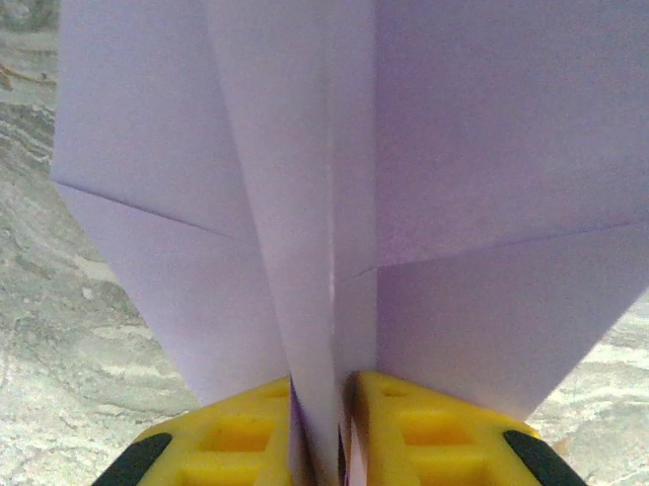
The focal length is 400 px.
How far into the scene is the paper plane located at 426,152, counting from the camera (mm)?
78 millimetres
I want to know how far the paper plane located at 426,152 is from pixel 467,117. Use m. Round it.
0.01 metres
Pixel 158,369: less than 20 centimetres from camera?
Yes
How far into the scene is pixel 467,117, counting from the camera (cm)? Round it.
8 centimetres
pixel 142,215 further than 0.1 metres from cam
No
